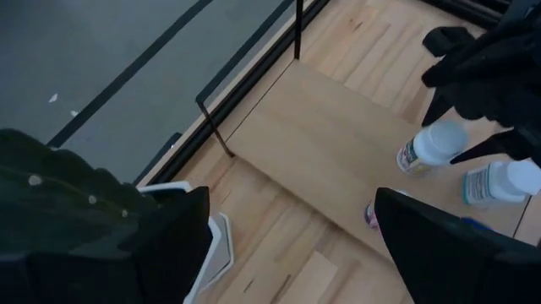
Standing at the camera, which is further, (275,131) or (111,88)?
(111,88)

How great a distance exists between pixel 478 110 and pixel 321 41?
0.376 meters

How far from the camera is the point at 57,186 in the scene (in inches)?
5.76

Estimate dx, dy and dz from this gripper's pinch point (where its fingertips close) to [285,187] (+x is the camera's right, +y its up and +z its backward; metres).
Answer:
(0.008, -0.030, -0.290)

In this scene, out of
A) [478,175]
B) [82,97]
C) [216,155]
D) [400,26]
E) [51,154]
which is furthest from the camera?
[82,97]

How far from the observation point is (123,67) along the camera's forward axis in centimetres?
158.2

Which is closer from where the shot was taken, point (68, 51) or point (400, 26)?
point (400, 26)

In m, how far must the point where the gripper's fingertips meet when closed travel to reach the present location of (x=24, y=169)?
0.138

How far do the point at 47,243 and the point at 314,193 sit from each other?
1.011ft

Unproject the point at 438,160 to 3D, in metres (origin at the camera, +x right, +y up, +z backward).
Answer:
(0.199, -0.007, -0.327)

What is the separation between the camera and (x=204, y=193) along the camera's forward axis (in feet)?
0.324

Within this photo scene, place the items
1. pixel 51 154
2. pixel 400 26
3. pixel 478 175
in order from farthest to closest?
pixel 400 26 → pixel 478 175 → pixel 51 154

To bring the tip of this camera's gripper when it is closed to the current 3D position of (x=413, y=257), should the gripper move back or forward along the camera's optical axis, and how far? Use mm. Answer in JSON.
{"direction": "back", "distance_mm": 26}

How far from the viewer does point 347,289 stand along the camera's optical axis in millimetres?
390

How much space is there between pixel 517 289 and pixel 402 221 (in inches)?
1.42

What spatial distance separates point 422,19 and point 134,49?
5.235 feet

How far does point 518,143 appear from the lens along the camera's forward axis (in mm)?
236

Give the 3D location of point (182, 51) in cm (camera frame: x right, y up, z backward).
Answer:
(-53.3, 61.1, -160.9)

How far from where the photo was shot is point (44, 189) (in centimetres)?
13.9

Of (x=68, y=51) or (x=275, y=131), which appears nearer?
(x=275, y=131)

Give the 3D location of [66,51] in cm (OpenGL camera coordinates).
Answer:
(-124.1, 61.8, -162.9)

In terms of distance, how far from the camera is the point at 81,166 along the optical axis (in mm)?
175

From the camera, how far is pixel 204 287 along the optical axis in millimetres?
389

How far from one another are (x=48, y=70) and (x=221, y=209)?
5.856 feet

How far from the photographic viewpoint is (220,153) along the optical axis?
1.536 feet

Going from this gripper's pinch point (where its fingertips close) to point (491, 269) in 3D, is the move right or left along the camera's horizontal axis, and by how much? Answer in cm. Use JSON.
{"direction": "right", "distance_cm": 3.7}

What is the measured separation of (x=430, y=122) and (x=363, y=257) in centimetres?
21.2
